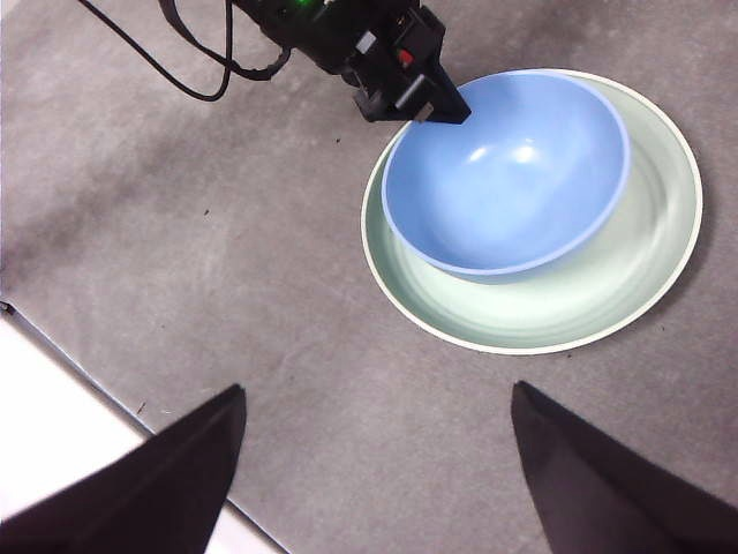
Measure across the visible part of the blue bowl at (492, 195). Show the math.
Physical span ≈ 13.8 cm
Opposite edges: (409, 247), (608, 102)
Span in pixels = √((608 − 409)² + (247 − 102)²) = 246 px
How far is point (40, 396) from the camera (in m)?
0.397
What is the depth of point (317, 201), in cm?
39.8
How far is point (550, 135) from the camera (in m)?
0.334
